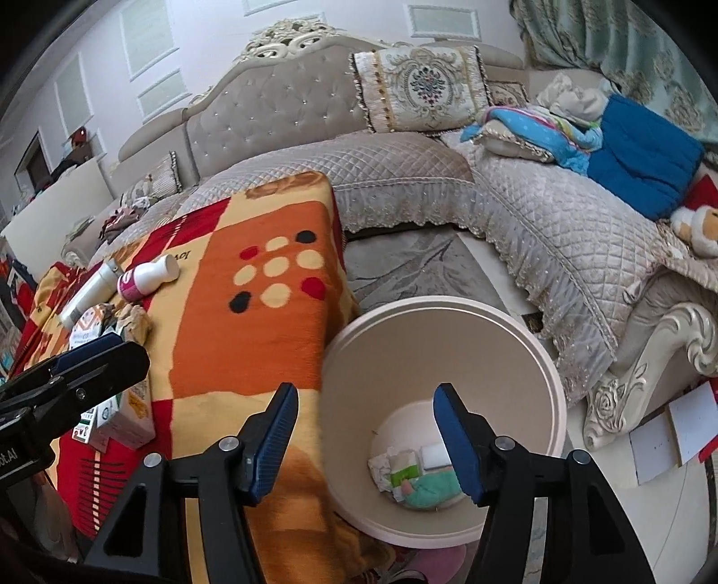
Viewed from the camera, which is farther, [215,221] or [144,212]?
[144,212]

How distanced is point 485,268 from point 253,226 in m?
0.847

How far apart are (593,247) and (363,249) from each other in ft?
2.851

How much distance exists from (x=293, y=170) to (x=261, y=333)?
3.213 feet

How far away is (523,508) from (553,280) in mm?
695

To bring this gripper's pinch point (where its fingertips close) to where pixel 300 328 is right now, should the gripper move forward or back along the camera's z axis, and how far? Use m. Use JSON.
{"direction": "forward", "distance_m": 0.103}

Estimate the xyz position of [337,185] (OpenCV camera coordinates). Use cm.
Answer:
(-9.1, -51.1, 97.1)

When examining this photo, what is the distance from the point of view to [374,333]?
32.5 cm

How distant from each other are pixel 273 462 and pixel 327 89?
1.617 metres

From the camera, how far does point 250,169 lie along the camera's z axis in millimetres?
1092

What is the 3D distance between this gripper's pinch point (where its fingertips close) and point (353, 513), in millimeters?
141

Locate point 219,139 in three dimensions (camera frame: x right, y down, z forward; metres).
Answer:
(-0.850, -1.072, 1.236)

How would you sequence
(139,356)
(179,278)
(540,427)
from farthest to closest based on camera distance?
1. (179,278)
2. (540,427)
3. (139,356)

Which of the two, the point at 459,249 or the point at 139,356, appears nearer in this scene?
the point at 139,356

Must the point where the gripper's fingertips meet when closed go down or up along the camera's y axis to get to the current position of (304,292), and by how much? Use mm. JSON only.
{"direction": "up", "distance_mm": 62}

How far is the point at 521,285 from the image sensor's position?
738 millimetres

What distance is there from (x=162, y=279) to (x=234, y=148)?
1.421 m

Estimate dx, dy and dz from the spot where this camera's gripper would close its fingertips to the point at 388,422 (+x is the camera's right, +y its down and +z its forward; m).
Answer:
(0.045, 0.139, 0.320)

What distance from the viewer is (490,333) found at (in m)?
0.298

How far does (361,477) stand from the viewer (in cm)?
37.0

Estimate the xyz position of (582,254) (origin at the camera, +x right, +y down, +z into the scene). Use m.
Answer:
(0.479, -0.139, 0.449)

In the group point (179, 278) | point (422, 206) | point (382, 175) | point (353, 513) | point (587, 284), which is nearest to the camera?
point (353, 513)

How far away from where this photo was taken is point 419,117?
1.092m

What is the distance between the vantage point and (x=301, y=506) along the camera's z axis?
136mm

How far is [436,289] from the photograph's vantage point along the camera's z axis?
925 mm

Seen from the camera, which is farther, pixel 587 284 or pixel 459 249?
pixel 459 249

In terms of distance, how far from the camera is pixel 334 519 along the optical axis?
142mm
